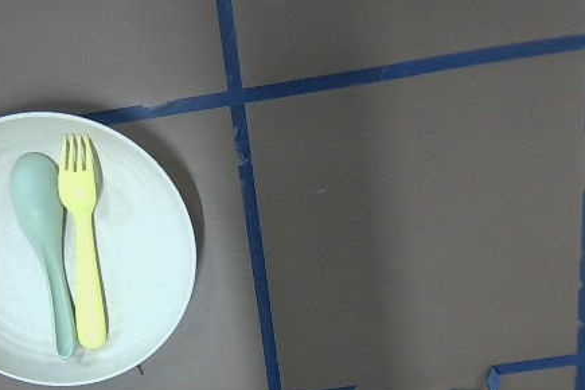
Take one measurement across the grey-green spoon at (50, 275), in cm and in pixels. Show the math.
Physical size ≈ 15.0 cm
Edge pixels: (28, 154), (65, 356)
Size in the image = sqrt((65 - 28)^2 + (356 - 154)^2) = 205 px
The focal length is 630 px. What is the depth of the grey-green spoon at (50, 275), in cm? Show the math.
Depth = focal length * physical size / size in the image = 630 * 15.0 / 205 = 46.1 cm
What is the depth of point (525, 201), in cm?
44.8
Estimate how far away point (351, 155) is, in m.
0.44
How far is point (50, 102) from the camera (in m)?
0.43
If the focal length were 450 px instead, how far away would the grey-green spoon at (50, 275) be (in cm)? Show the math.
Depth = focal length * physical size / size in the image = 450 * 15.0 / 205 = 32.9 cm
